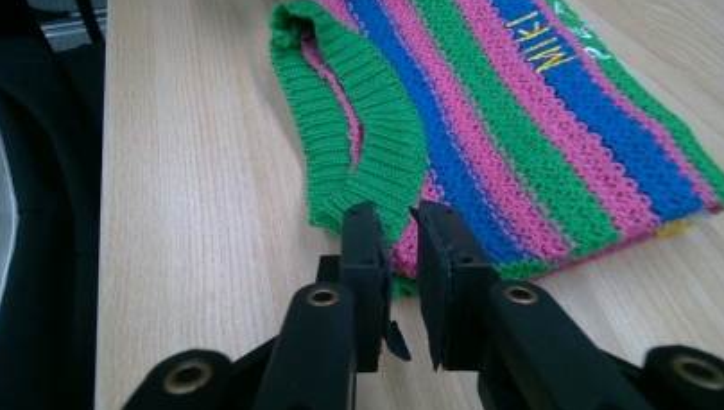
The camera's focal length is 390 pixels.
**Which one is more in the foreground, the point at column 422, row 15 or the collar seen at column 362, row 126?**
collar seen at column 362, row 126

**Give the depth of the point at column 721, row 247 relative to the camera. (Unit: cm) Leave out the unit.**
14.7

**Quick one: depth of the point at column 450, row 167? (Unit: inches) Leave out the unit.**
5.7

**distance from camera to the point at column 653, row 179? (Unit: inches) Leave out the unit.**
5.2

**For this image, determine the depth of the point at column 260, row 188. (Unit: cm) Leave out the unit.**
15.8

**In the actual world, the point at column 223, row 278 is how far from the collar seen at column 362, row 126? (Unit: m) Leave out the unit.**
0.078

